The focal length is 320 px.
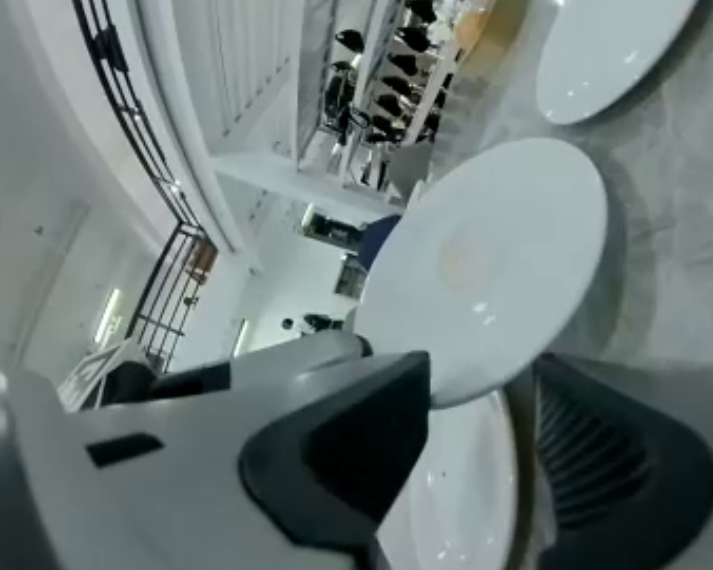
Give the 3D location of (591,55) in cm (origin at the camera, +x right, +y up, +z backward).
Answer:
(12.1, 12.4, -11.0)

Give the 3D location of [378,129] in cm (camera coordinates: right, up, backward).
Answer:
(13.2, 135.9, -265.3)

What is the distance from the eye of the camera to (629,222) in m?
0.086

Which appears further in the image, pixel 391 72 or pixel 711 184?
pixel 391 72

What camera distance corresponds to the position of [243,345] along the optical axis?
190.53 inches

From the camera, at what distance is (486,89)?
14.20 inches

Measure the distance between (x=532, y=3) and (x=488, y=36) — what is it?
7.4 cm

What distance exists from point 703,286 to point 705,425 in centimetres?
3.9

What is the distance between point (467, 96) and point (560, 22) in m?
0.400

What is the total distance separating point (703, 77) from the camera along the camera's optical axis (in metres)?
0.047

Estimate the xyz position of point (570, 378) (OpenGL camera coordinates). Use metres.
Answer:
(0.053, -0.028, -0.073)

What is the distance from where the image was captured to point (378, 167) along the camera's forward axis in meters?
2.476

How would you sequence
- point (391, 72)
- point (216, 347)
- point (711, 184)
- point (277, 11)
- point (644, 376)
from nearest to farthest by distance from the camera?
point (711, 184) → point (644, 376) → point (391, 72) → point (277, 11) → point (216, 347)

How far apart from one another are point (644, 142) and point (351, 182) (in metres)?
2.789

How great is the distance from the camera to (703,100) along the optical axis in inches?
1.92

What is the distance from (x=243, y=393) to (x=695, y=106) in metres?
0.207

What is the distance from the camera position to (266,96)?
11.190 feet

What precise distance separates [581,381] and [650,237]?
0.187ft

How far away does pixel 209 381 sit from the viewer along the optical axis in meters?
0.152

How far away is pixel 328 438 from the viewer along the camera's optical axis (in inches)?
2.83

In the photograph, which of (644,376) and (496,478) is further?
(496,478)

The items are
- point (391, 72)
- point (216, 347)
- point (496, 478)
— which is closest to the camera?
point (496, 478)
